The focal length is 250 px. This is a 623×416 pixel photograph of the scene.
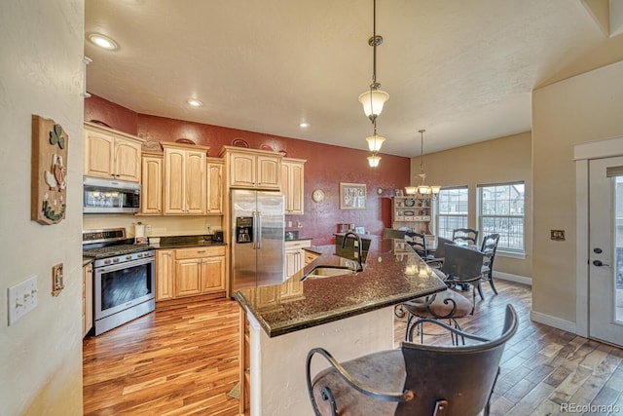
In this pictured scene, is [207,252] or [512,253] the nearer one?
[207,252]

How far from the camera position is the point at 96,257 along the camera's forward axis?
8.80ft

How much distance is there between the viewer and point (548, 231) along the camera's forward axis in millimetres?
2984

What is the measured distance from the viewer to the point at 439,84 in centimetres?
293

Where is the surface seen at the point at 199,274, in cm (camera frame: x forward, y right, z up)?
(375, -172, -101)

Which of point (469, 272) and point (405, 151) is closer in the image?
point (469, 272)

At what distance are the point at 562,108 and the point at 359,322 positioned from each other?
352 centimetres

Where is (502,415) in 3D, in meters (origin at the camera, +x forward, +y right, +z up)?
(1.70, 1.32, -1.43)

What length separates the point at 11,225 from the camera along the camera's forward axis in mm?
797

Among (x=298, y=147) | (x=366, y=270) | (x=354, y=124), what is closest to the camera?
(x=366, y=270)

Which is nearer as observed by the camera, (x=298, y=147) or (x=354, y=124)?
(x=354, y=124)

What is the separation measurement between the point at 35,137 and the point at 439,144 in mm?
6270

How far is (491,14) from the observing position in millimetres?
1869

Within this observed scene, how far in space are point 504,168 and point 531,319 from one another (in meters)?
3.13

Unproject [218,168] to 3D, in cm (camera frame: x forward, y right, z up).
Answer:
(413, -156, 67)

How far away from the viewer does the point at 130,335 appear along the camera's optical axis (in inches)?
109

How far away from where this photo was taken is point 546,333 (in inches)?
109

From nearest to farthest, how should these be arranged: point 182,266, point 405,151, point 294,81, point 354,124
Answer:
point 294,81 → point 182,266 → point 354,124 → point 405,151

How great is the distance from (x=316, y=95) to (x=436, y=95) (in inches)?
62.0

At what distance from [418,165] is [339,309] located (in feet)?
21.5

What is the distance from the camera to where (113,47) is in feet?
7.39

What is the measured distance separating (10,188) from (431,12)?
257cm

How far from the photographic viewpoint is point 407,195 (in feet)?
21.5
